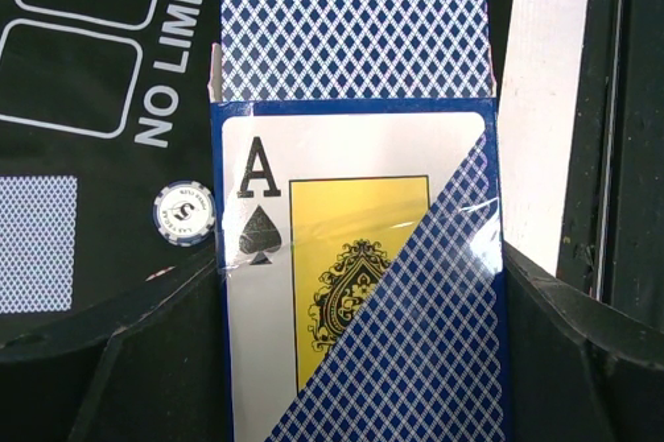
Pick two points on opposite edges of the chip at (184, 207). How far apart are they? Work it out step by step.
Actual size ≈ 4.2 cm
Endpoints: (184, 181), (184, 246)
Size in pixels = 246 - 181 = 65 px
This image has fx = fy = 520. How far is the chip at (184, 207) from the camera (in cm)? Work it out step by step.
Depth = focal length · actual size / size in pixels = 520 · 4.2 / 65 = 33.6 cm
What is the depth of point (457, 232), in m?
0.118
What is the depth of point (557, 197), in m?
0.378
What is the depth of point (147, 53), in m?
0.359
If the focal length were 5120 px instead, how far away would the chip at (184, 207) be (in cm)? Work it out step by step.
Depth = focal length · actual size / size in pixels = 5120 · 4.2 / 65 = 330.8 cm
